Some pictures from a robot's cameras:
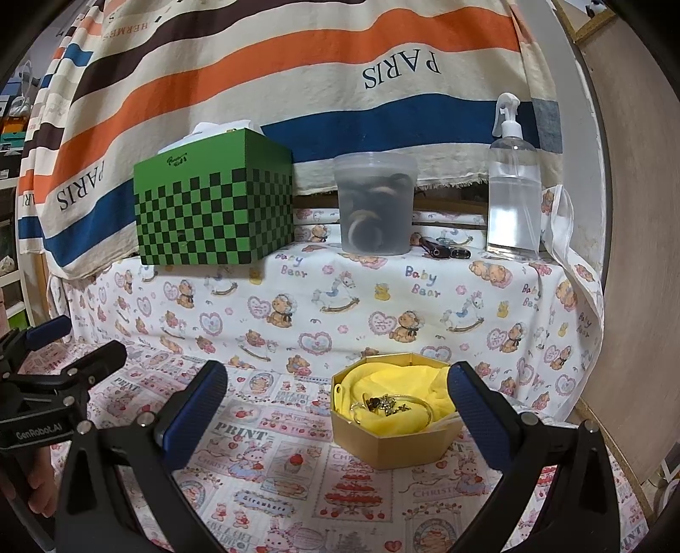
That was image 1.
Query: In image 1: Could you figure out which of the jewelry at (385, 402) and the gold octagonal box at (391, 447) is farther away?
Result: The jewelry.
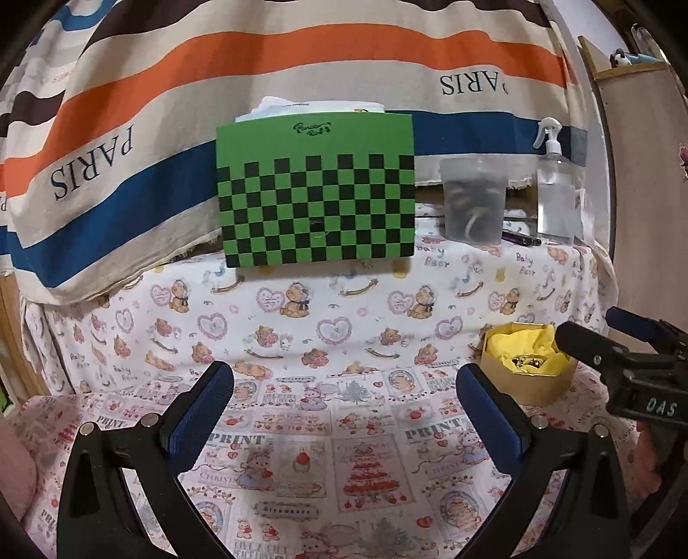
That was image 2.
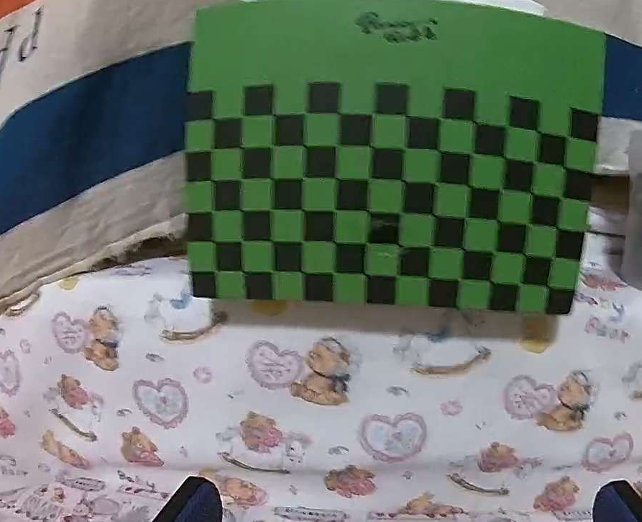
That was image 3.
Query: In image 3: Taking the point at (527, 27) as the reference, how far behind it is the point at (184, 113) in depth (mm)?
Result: 94 mm.
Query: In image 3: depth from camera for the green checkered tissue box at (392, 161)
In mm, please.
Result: 171 mm.
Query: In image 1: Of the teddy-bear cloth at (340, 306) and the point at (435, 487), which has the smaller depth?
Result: The point at (435, 487).
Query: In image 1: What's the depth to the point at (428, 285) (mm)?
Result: 236 mm.
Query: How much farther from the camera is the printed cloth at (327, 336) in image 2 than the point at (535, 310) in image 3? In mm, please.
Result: 98 mm.
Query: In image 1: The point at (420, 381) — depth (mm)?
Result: 244 mm.
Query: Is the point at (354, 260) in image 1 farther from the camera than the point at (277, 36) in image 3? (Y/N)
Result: Y.
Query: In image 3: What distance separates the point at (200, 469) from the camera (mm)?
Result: 242 mm.
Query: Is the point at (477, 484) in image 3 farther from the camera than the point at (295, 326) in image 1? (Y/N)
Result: N.
